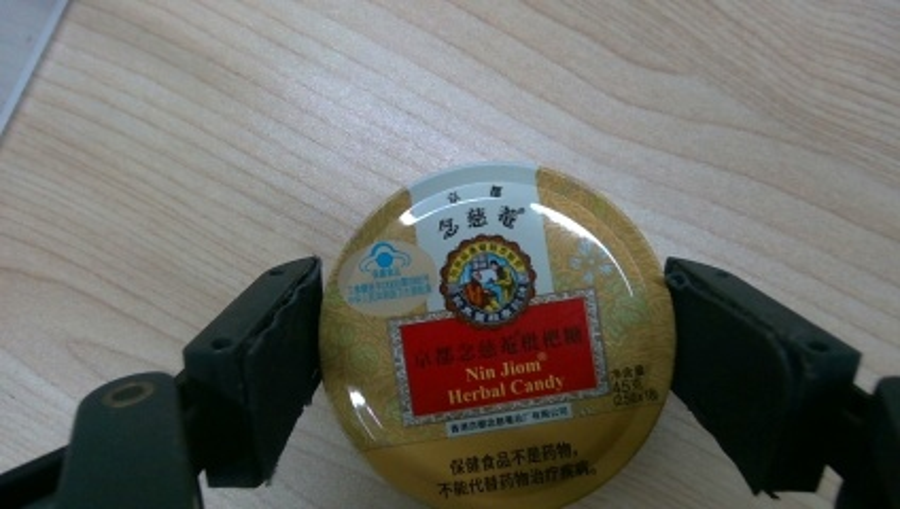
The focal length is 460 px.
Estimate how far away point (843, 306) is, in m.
0.114
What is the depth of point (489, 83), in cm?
11.5
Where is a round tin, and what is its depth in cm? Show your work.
Position in the image: (497, 340)
Endpoints: (321, 335), (673, 335)
Span in pixels = 673 − 321 = 352 px
True span ≈ 6.0 cm
Distance from the camera = focal length × true span ÷ span in pixels = 460 × 6.0 ÷ 352 = 7.8 cm
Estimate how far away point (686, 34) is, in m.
0.115
